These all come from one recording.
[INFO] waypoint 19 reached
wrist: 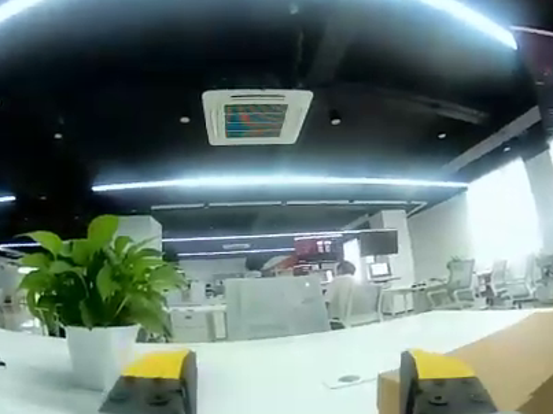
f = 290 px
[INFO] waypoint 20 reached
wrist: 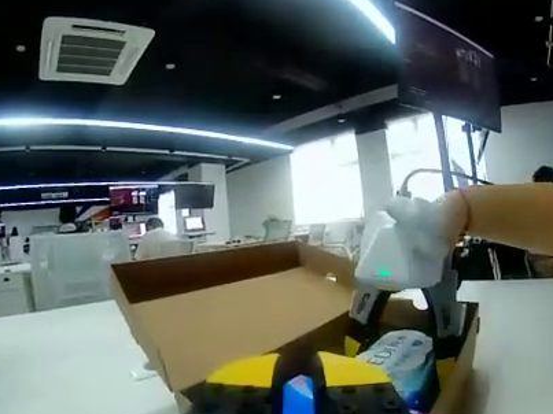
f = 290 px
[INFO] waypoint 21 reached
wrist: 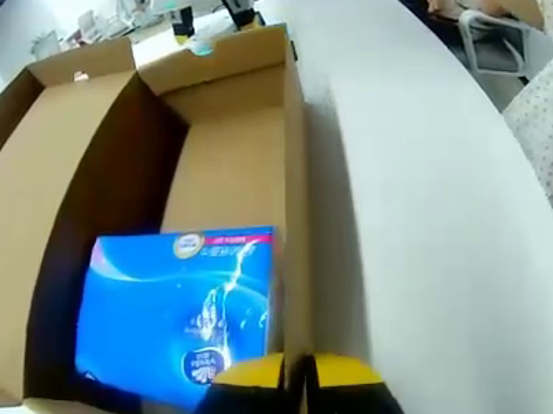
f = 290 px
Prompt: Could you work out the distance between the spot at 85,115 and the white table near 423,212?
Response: About 29 cm, straight-line.

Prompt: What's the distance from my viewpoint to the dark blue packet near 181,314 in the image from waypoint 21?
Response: That's 12 cm.

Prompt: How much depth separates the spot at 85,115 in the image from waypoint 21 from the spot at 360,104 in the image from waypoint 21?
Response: Roughly 7 cm farther from the camera.

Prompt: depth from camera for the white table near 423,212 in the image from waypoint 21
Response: 19 cm or so.

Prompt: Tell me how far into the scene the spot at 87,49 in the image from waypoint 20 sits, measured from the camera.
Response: Around 174 cm.

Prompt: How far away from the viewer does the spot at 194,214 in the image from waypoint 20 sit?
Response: Around 369 cm.

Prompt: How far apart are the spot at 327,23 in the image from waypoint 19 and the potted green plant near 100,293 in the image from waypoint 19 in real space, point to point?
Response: Around 224 cm.

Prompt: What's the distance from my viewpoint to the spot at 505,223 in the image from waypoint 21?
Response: I'd estimate 17 cm.

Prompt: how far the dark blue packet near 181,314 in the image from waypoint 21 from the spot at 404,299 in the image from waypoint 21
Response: That's roughly 13 cm.

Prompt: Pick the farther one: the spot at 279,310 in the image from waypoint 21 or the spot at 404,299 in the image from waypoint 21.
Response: It would be the spot at 404,299 in the image from waypoint 21.

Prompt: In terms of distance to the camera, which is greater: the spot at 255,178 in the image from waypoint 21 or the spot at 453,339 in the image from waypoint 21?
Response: I'd go with the spot at 255,178 in the image from waypoint 21.

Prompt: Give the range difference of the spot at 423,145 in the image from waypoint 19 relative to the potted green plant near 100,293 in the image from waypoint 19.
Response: The spot at 423,145 in the image from waypoint 19 is farther by 335 cm.

